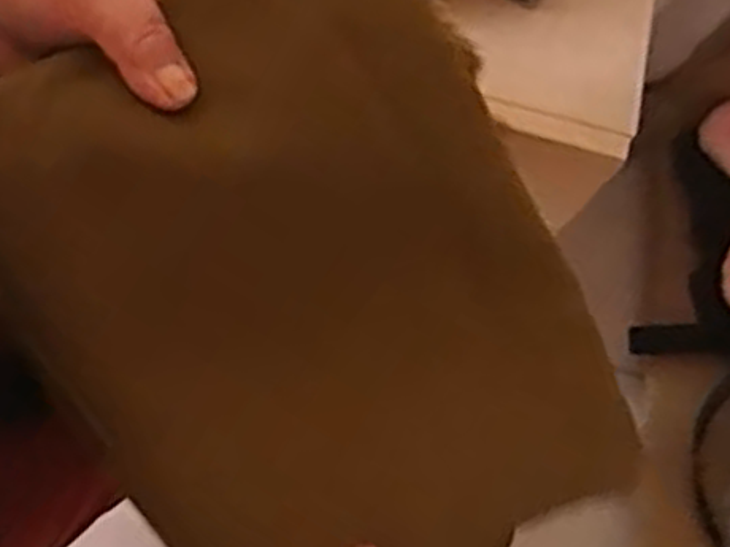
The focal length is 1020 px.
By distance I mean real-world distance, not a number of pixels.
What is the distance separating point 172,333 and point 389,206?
3.65 inches

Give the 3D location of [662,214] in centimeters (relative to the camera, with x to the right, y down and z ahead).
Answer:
(25.9, -5.3, 98.5)

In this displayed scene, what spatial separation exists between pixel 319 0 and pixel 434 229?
0.088 meters

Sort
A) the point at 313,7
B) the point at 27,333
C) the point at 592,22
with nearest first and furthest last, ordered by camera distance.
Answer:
the point at 313,7
the point at 27,333
the point at 592,22

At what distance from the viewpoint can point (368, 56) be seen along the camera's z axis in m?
0.337

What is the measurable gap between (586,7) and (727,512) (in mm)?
413

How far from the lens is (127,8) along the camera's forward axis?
1.090ft

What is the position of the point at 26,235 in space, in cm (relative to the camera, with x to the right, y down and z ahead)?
(-12.5, -1.4, 36.0)

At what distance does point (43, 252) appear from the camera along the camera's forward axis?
14.25 inches

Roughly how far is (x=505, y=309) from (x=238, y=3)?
144 millimetres

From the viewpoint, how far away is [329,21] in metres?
0.336

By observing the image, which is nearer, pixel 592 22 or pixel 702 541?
pixel 592 22

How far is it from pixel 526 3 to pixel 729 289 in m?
0.379

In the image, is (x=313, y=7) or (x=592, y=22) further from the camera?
(x=592, y=22)

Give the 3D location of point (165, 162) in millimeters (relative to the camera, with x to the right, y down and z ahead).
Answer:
(-70, -39, 353)

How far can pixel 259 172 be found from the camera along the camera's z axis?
1.165 ft

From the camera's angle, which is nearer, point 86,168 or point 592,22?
point 86,168

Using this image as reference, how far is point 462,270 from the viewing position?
371mm

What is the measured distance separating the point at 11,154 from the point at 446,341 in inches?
6.78

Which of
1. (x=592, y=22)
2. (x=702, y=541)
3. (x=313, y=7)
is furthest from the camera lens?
(x=702, y=541)

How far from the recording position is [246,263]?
370mm

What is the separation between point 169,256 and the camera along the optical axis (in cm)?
36.6

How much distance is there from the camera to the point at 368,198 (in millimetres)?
359
